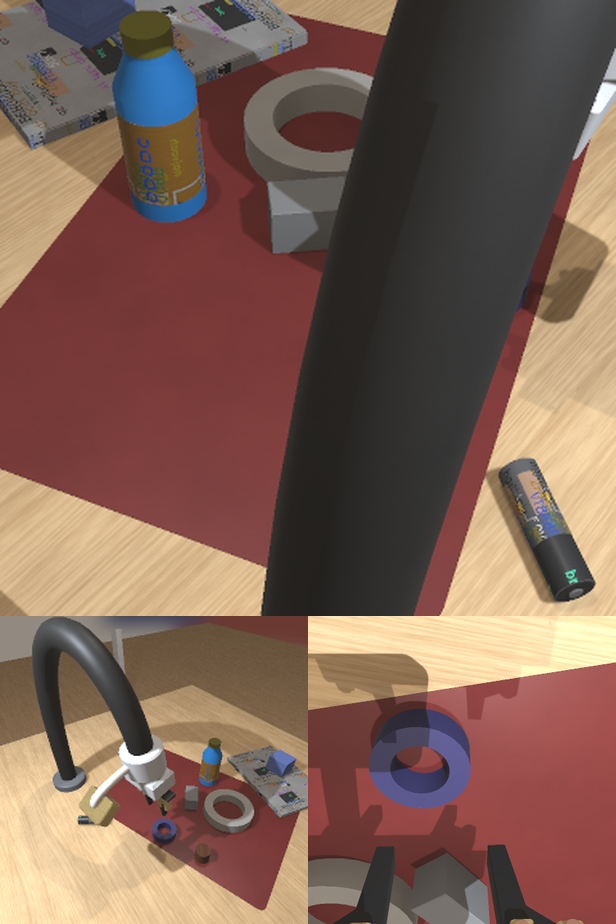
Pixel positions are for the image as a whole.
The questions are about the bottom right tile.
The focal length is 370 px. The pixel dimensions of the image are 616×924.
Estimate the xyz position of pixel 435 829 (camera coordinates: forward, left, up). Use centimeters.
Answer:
(25.4, 1.8, -4.0)

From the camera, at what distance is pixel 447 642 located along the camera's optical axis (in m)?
0.178

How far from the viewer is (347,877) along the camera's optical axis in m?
0.261

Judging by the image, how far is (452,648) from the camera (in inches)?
7.07

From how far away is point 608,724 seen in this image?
20.5cm

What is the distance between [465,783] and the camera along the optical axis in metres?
0.206

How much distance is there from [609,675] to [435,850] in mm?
161

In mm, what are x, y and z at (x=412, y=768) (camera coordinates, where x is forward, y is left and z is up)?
(223, 30, 1)

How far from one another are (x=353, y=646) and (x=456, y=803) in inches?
4.42

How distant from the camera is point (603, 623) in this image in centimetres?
17.3

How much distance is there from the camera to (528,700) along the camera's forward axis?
19.6 cm

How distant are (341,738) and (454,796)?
7.2 centimetres

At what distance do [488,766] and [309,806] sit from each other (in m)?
0.119

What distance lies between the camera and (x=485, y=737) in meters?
0.210
